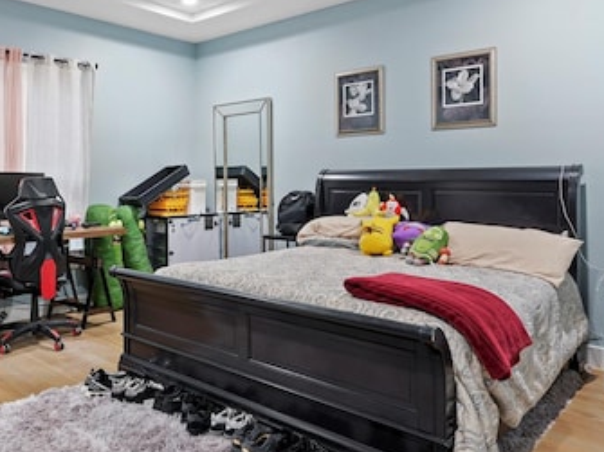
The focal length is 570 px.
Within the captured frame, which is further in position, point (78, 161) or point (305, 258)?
point (78, 161)

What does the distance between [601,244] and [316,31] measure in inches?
113

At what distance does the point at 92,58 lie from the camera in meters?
5.08

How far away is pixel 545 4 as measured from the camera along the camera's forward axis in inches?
157

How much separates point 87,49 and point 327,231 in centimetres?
284

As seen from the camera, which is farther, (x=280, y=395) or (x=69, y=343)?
(x=69, y=343)

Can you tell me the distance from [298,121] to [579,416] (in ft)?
10.7

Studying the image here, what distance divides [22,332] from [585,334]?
369 centimetres

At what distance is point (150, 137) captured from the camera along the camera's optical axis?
572 cm

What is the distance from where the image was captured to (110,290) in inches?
194

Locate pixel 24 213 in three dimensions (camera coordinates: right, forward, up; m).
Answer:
(-1.86, 3.59, 0.08)

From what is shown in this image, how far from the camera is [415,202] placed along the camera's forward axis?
447 centimetres

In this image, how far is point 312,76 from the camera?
5218 mm

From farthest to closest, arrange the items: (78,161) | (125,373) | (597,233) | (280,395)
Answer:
1. (78,161)
2. (597,233)
3. (125,373)
4. (280,395)

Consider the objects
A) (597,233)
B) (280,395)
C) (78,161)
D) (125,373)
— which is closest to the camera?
(280,395)

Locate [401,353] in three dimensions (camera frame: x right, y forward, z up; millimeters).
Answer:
(358, 2261, -475)

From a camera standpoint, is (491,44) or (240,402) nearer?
(240,402)

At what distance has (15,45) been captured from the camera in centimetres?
448

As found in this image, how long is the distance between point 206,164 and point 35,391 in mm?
3451

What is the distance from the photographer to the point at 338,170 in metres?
5.08

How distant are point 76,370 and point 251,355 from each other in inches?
55.0

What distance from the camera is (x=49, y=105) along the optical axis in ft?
15.3

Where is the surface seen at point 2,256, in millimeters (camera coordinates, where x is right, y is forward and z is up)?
(-2081, 3734, -216)
